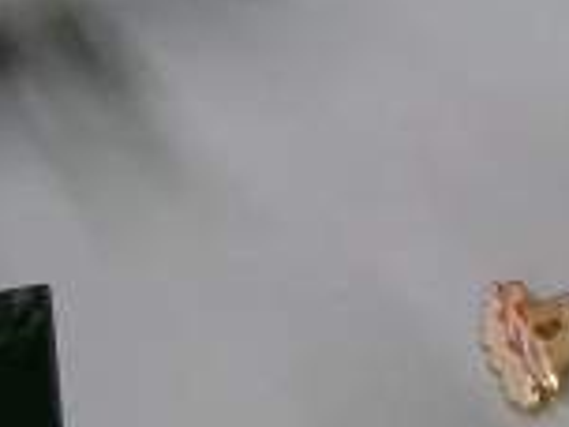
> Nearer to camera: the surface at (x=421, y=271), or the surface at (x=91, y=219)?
surface at (x=421, y=271)
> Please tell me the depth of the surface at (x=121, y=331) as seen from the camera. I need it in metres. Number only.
0.270
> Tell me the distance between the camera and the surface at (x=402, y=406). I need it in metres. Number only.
0.219
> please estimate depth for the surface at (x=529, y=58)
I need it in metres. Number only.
0.283
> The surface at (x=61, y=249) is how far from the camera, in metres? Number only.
0.304
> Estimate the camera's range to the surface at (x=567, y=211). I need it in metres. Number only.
0.238
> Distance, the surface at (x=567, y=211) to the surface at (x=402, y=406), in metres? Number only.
0.077
